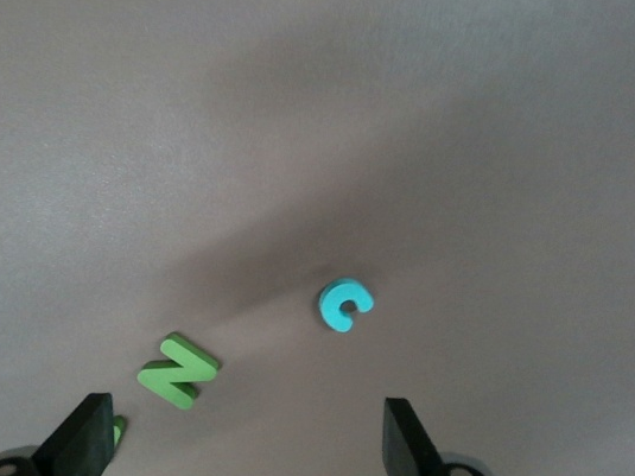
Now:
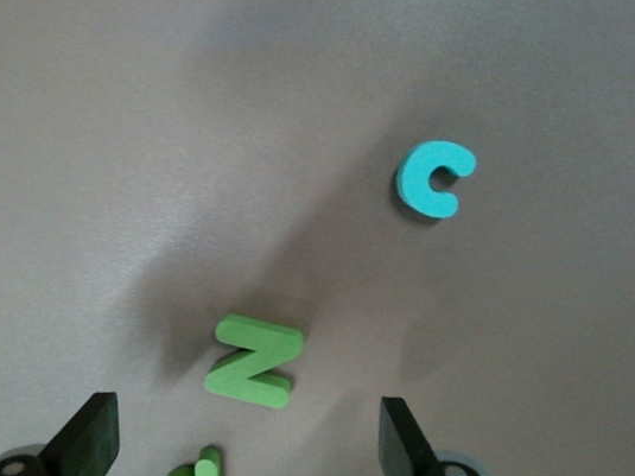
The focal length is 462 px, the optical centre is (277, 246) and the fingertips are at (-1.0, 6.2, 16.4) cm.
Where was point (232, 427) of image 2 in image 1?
[142, 409]
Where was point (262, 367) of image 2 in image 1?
[183, 379]
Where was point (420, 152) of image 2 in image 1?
[338, 288]
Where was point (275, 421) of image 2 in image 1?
[174, 416]
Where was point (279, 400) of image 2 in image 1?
[184, 403]
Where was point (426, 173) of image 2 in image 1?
[339, 302]
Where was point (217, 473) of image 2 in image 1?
[119, 436]
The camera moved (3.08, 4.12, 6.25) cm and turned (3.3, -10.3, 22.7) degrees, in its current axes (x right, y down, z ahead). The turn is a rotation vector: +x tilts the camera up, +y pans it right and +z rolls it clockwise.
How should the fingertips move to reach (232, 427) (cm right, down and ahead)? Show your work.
Match in image 1: (142, 409)
Lens distortion: small
With the camera's turn undone = (142, 409) rotated by (-3.3, 10.3, -22.7) degrees = (302, 459)
Shift in x = 302 − 232 = 70 px
Pixels from centre = 302 − 277 = 25 px
Depth = (focal length × move right − pixels from centre × move ahead) / shift = (462 × 3.08 − 25 × 6.25) / 70 = (1422.96 − 156.25) / 70 = 1266.71 / 70 = 18.1 cm
Right of the camera = (x − centre x) × depth / focal length = (232 − 277) × 18.1 / 462 = -1.8 cm
Down from the camera = (y − centre y) × depth / focal length = (427 − 246) × 18.1 / 462 = 7.1 cm
Offset = (right, down, depth) − fingertips = (-1.8, 7.1, 18.1) − (-1.0, 6.2, 16.4) = (-0.8, 0.9, 1.7) cm
Between the fingers? maybe
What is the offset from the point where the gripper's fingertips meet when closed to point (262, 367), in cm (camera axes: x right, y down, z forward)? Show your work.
Match in image 1: (183, 379)
Lens distortion: small
With the camera's turn undone = (183, 379) rotated by (-3.3, 10.3, -22.7) degrees = (328, 416)
Shift in x = 328 − 262 = 66 px
Pixels from centre = 328 − 277 = 51 px
Depth = (focal length × move right − pixels from centre × move ahead) / shift = (462 × 3.08 − 51 × 6.25) / 66 = (1422.96 − 318.75) / 66 = 1104.21 / 66 = 16.7 cm
Right of the camera = (x − centre x) × depth / focal length = (262 − 277) × 16.7 / 462 = -0.5 cm
Down from the camera = (y − centre y) × depth / focal length = (367 − 246) × 16.7 / 462 = 4.4 cm
Offset = (right, down, depth) − fingertips = (-0.5, 4.4, 16.7) − (-1.0, 6.2, 16.4) = (0.5, -1.8, 0.3) cm
Between the fingers? maybe
